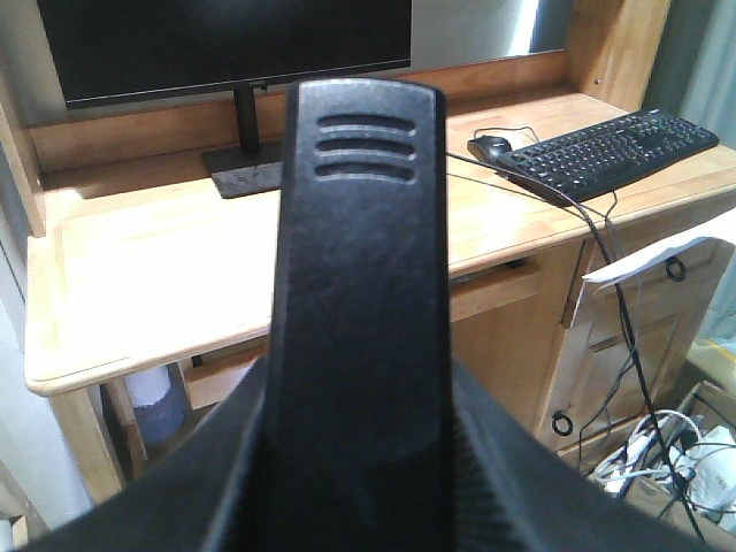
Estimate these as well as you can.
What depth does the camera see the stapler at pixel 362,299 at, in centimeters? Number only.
10.0
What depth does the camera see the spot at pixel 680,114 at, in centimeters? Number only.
147.7
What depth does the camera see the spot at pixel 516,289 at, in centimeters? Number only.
80.6
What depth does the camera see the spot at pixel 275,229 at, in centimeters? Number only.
74.8
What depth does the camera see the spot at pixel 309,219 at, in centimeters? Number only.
10.2
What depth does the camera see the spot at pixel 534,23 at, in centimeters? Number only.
174.6
